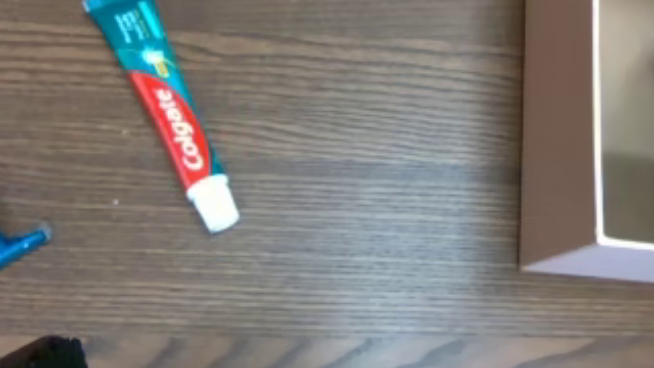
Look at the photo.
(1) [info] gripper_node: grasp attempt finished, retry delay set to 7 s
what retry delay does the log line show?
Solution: 7 s
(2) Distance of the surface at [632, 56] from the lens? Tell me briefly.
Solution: I'd estimate 37.1 centimetres.
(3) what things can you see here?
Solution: a colgate toothpaste tube, an open box, part of a blue object and a bit of something black, on a wood-grain surface.
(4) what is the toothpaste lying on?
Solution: it's lying on a dark wood-grain surface.
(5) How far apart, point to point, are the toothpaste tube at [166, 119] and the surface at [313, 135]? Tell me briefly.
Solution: ~7.5 centimetres
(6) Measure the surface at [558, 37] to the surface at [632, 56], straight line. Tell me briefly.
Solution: Somewhere around 9.0 centimetres.
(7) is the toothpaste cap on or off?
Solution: it's on
